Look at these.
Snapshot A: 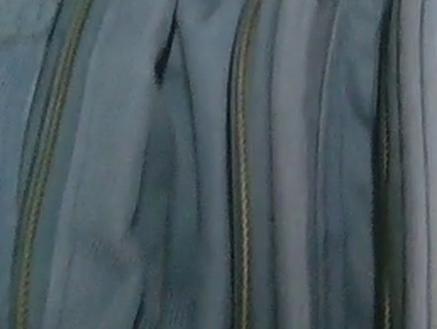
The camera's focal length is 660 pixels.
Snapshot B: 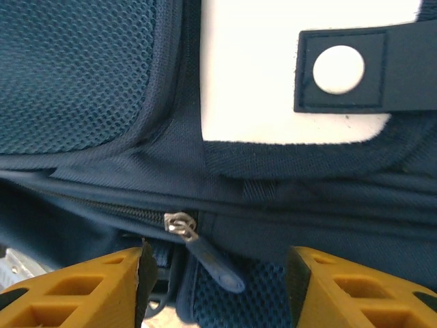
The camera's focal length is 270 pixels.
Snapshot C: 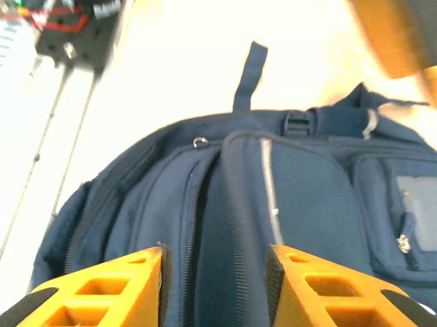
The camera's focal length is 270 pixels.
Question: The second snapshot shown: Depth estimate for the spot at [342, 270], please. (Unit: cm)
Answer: 7.3 cm

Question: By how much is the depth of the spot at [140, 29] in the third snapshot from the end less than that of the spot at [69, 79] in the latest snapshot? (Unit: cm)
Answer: 14.0 cm

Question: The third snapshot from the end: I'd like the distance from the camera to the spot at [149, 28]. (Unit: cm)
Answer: 15.5 cm

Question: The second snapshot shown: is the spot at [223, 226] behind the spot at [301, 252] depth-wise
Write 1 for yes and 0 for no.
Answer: 1

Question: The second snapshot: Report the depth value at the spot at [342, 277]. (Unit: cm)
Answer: 7.1 cm

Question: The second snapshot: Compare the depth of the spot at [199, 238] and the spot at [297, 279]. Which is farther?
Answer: the spot at [199, 238]

